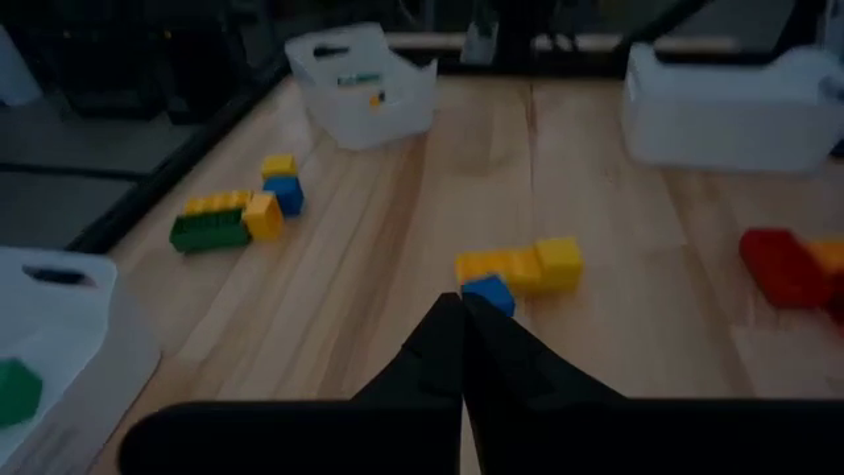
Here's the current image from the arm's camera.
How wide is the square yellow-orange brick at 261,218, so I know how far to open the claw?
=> About 36 millimeters, judging by the image.
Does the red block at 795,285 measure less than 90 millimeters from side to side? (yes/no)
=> yes
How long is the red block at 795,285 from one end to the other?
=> I'd say 67 millimeters.
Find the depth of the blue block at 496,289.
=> The blue block at 496,289 sits about 302 millimeters away.
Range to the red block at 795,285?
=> Approximately 301 millimeters.
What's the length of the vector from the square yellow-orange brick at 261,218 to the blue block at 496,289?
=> ~218 millimeters
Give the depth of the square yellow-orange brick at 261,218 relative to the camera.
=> The camera is 380 millimeters from the square yellow-orange brick at 261,218.
